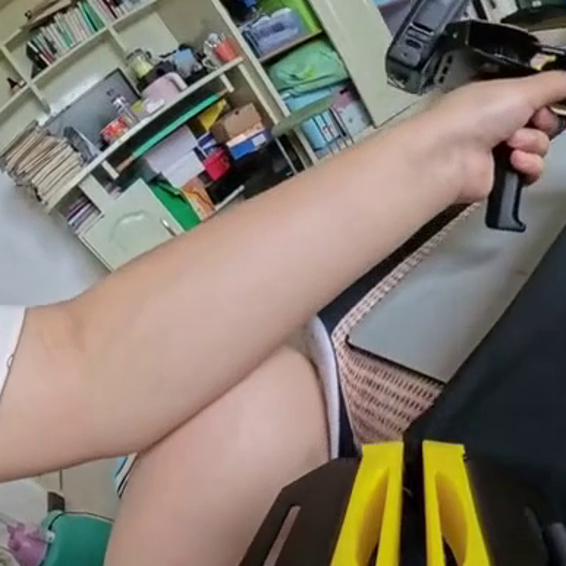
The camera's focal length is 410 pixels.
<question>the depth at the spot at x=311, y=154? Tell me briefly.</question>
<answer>From the viewpoint of this photo, the spot at x=311, y=154 is 334.7cm away.</answer>
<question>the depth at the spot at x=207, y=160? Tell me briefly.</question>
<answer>From the viewpoint of this photo, the spot at x=207, y=160 is 344.2cm away.</answer>
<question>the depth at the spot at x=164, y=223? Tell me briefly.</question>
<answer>From the viewpoint of this photo, the spot at x=164, y=223 is 305.0cm away.</answer>
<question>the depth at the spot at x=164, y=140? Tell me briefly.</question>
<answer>From the viewpoint of this photo, the spot at x=164, y=140 is 329.8cm away.</answer>
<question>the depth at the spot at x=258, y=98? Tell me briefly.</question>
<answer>From the viewpoint of this photo, the spot at x=258, y=98 is 322.5cm away.</answer>
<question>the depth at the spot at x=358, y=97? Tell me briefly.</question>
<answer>From the viewpoint of this photo, the spot at x=358, y=97 is 347.8cm away.</answer>
